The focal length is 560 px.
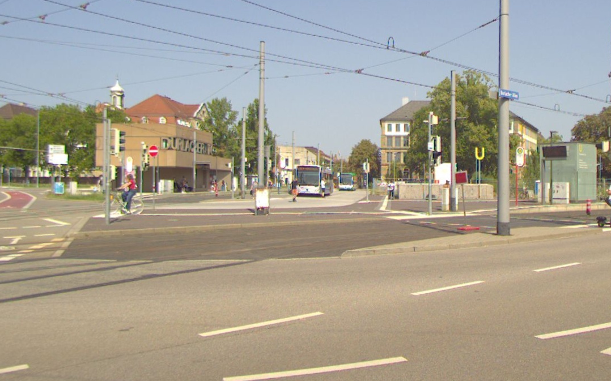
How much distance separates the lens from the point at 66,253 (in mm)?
12106

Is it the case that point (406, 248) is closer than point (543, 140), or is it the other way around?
point (406, 248)

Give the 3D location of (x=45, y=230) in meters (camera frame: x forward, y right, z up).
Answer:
(16.93, -7.32, -1.08)

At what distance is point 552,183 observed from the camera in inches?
1475

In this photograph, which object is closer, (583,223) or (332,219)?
(583,223)

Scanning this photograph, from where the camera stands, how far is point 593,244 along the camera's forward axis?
39.6 ft

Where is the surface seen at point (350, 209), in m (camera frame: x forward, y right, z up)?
(25.81, 2.12, -0.83)

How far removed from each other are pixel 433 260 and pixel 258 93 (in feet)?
57.0

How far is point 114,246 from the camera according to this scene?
43.3ft

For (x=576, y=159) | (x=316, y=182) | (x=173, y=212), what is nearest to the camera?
(x=173, y=212)

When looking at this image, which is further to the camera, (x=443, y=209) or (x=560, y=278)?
(x=443, y=209)

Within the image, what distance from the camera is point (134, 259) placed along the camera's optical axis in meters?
11.1

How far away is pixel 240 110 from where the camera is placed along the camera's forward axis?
150 ft

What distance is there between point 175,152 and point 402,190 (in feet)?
93.3

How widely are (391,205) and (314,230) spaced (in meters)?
12.7

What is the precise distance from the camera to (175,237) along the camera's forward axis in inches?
597

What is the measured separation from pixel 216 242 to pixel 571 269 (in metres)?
8.39

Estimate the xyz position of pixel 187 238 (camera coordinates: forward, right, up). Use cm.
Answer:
(1480, -297, -118)

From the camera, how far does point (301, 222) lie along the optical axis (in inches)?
797

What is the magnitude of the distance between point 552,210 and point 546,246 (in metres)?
18.2

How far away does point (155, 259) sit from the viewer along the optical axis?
11.3m

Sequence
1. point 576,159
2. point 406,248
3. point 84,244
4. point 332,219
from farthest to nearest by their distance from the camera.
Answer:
point 576,159, point 332,219, point 84,244, point 406,248

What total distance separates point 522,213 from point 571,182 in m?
14.7
